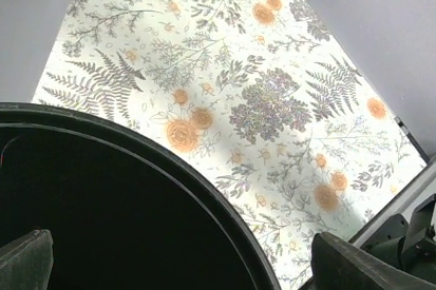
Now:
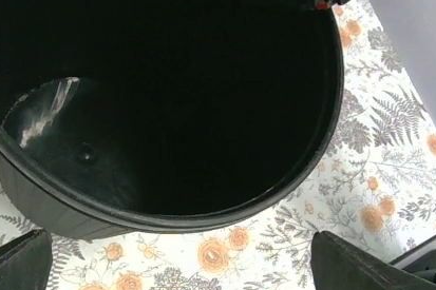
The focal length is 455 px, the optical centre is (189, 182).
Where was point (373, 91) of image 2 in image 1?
[305, 65]
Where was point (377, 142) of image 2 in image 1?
[318, 117]
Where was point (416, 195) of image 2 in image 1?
[366, 164]
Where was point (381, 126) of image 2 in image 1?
[319, 99]
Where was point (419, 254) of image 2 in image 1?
[379, 223]
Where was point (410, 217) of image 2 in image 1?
[363, 188]
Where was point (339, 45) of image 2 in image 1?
moved
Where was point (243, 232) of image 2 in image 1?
hidden
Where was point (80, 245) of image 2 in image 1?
out of view
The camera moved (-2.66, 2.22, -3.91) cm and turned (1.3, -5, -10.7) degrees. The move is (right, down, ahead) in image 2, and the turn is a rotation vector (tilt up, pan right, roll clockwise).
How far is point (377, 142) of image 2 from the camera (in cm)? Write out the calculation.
In image 1: (318, 117)
Lens distortion: small
Without the rotation = (318, 117) rotated by (-1.3, 5, 10.7) degrees = (371, 155)
Parallax in y = 155 - 142 = 13 px
Pixels from centre = 155 - 182 = -27 px
Depth = (focal length * move down - pixels from centre * move ahead) / parallax = (455 * 2.22 - (-27) * (-3.91)) / 13 = (1010.1 - 105.57) / 13 = 904.53 / 13 = 69.6 cm
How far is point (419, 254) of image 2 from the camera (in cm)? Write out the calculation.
In image 1: (379, 223)
Lens distortion: small
Without the rotation = (379, 223) rotated by (-1.3, 5, 10.7) degrees = (415, 275)
Parallax in y = 275 - 254 = 21 px
Pixels from centre = 275 - 182 = 93 px
Depth = (focal length * move down - pixels from centre * move ahead) / parallax = (455 * 2.22 - 93 * (-3.91)) / 21 = (1010.1 - (-363.63)) / 21 = 1373.73 / 21 = 65.4 cm
